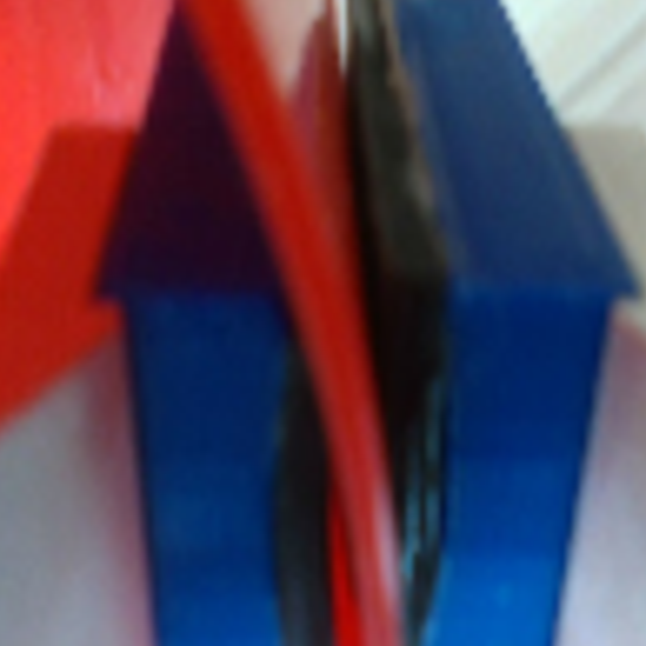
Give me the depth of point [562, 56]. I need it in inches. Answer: 5.7 inches.
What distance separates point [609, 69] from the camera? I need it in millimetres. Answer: 146 millimetres.
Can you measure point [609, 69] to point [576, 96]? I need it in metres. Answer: 0.006 metres.
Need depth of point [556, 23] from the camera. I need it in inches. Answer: 5.7 inches.
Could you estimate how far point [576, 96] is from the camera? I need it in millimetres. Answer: 148 millimetres.
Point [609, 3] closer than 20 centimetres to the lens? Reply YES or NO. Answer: YES.
